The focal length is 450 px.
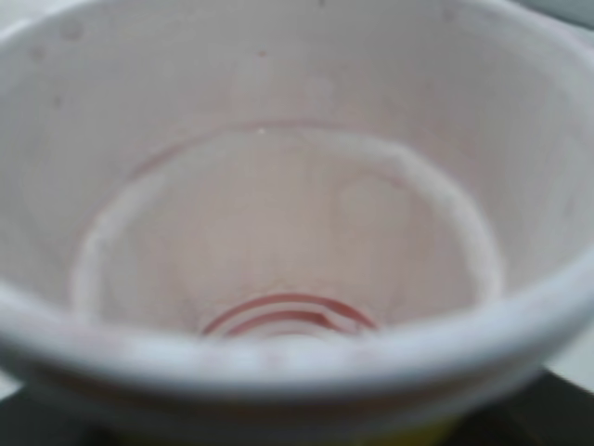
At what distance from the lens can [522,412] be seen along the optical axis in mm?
61

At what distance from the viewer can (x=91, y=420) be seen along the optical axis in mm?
59

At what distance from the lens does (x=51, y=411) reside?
0.061m

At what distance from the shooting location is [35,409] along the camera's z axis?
2.44 inches

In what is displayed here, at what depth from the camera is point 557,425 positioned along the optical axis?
5.7 centimetres
